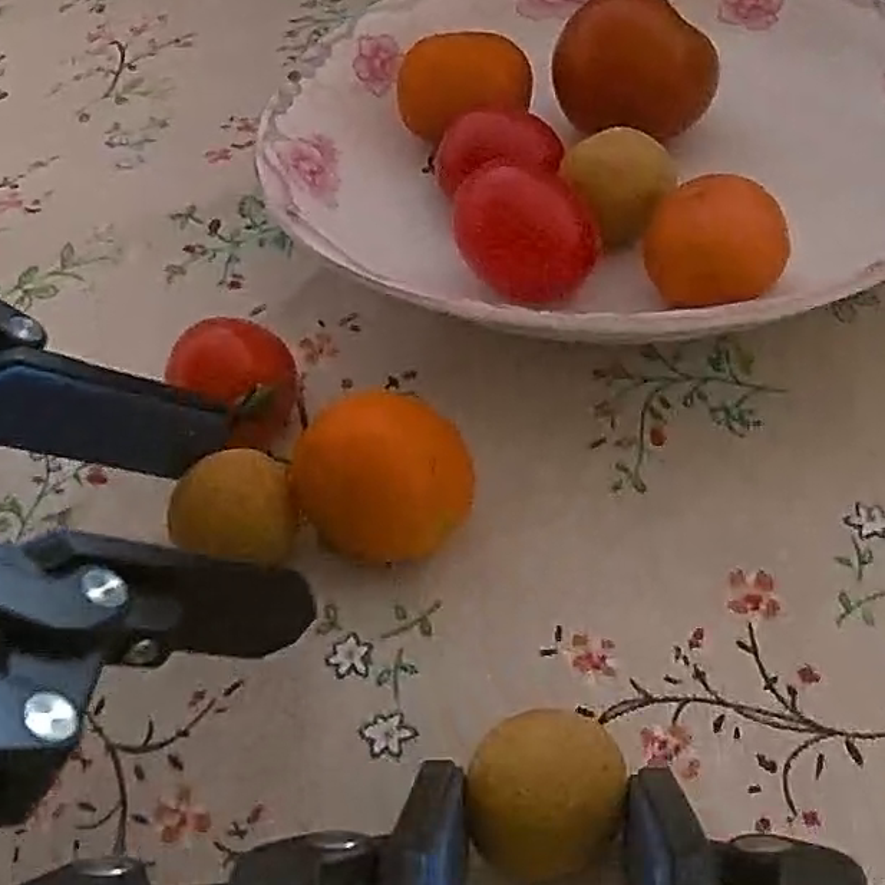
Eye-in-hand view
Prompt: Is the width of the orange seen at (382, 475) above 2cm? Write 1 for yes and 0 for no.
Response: 1

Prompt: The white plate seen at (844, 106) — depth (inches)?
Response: 10.6

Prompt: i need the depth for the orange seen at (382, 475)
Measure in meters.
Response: 0.191

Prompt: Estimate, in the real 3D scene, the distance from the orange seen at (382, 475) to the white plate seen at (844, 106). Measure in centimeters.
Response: 17.5

